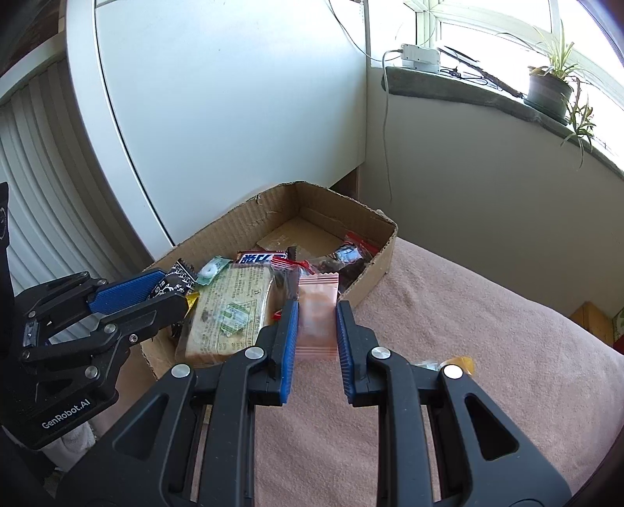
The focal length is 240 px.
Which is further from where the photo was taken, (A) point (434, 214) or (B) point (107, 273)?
(A) point (434, 214)

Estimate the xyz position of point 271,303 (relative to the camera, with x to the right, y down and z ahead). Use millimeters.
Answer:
(-38, 51, 208)

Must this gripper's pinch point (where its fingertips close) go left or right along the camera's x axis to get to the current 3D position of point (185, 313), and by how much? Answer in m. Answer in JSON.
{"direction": "left", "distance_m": 0.075}

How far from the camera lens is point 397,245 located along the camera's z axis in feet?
0.977

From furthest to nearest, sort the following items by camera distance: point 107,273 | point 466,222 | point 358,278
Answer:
point 466,222 → point 107,273 → point 358,278

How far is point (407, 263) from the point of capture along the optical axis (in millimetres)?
276

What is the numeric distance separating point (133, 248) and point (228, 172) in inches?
10.04

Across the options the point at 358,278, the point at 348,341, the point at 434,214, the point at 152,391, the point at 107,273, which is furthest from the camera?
the point at 434,214

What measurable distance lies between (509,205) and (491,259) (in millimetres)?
193

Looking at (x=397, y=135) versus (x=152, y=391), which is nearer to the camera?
(x=152, y=391)

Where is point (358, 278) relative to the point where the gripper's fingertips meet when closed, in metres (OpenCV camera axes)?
(0.036, -0.010, 0.062)

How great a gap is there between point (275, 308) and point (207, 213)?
0.784 feet

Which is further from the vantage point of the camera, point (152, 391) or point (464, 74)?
point (464, 74)

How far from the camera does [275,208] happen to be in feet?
1.054

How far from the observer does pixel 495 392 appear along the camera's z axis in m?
0.151

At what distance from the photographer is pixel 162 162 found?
0.872ft

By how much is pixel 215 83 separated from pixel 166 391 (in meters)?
0.366

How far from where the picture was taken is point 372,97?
578 millimetres

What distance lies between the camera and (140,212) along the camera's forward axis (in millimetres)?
261

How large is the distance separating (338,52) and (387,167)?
0.379 m

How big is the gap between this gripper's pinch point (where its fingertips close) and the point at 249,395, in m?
0.072

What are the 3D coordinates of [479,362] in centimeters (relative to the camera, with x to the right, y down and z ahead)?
(16.8, 11.8, 17.8)

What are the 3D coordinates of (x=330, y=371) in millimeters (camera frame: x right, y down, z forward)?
(16, 114, 197)

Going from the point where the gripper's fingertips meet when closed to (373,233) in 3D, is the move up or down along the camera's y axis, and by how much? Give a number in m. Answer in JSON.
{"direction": "up", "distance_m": 0.051}

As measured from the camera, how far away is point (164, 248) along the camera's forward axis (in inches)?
12.44

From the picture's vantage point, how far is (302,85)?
15.77 inches

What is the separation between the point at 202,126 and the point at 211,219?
0.157m
